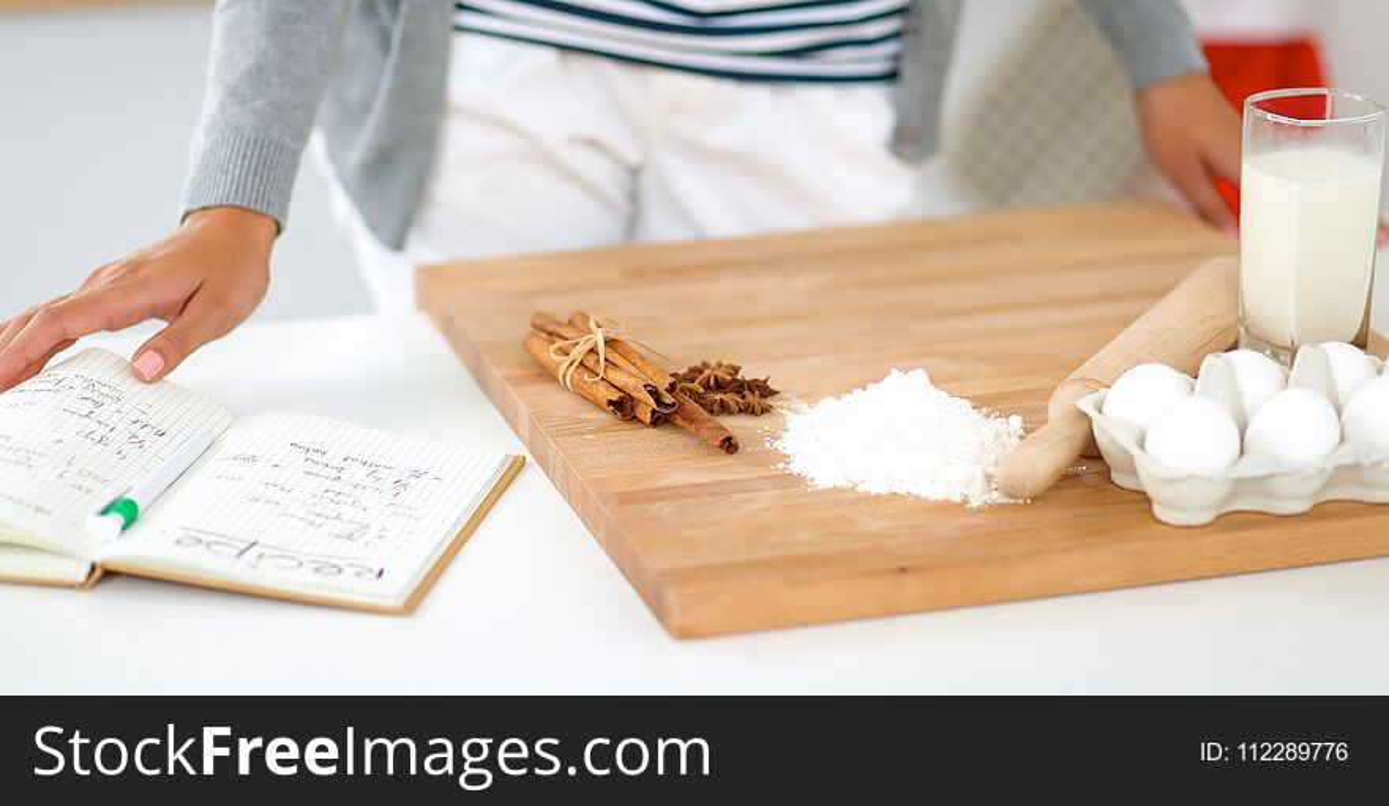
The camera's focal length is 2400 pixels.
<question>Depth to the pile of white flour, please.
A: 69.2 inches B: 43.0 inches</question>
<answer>B</answer>
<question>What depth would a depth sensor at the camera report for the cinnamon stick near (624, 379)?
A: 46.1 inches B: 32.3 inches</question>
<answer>A</answer>
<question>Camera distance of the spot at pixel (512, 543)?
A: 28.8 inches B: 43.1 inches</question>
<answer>B</answer>
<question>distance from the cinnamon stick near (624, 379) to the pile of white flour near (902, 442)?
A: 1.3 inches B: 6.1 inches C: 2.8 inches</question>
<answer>B</answer>
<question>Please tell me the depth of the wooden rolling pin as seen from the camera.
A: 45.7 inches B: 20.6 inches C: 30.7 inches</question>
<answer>A</answer>
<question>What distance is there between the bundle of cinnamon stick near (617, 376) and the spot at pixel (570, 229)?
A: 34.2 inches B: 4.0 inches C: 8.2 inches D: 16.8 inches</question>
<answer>D</answer>
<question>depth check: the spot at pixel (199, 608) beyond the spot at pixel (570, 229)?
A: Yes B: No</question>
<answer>B</answer>
